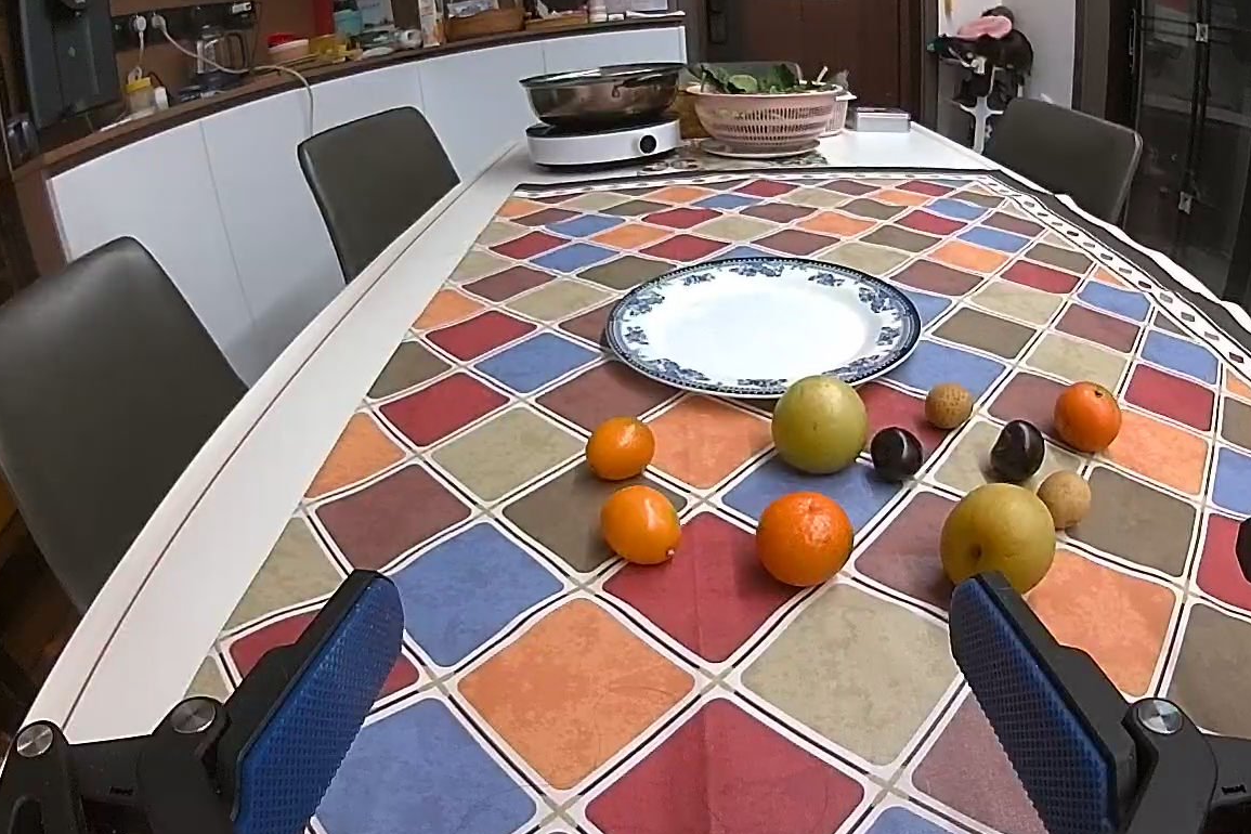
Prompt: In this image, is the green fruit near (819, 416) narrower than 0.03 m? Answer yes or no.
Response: no

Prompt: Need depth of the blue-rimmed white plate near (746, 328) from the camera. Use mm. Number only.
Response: 471

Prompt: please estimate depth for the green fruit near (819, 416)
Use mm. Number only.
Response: 314

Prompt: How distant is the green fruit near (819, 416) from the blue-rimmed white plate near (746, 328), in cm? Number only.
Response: 16.7

